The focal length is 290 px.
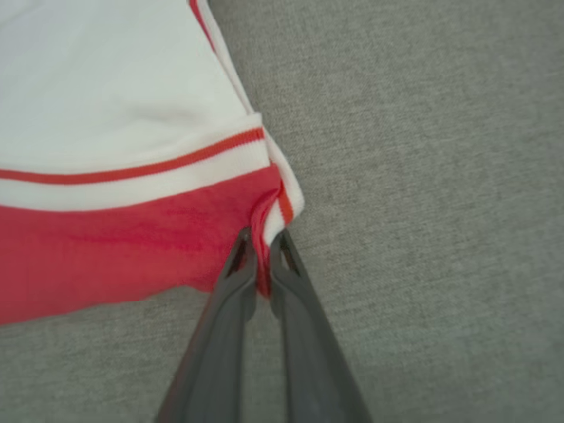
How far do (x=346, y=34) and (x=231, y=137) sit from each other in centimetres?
6.7

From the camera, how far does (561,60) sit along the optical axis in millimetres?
124

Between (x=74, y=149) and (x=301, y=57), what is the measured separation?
9.7 centimetres

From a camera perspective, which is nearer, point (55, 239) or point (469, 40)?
point (55, 239)

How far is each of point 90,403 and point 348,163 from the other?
128 mm

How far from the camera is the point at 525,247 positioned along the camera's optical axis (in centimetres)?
10.9

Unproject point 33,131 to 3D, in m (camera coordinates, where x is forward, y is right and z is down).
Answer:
(0.102, -0.097, -0.031)

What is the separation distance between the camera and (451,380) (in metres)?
0.102

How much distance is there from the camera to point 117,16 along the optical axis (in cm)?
10.9

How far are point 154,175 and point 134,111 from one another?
2.6cm

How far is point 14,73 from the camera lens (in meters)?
0.104

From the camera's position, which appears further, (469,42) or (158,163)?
(469,42)

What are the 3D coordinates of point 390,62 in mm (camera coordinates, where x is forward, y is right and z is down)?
(120, 43, -60)

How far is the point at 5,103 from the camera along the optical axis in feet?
0.335

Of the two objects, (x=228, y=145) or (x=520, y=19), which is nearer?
(x=228, y=145)

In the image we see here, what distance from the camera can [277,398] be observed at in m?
0.099

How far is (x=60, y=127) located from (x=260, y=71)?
0.082 m

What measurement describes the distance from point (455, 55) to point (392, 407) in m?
0.135

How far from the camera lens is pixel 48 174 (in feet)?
0.328

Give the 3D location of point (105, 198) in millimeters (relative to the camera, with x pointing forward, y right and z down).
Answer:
(99, -64, -5)

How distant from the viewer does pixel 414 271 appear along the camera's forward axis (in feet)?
0.349
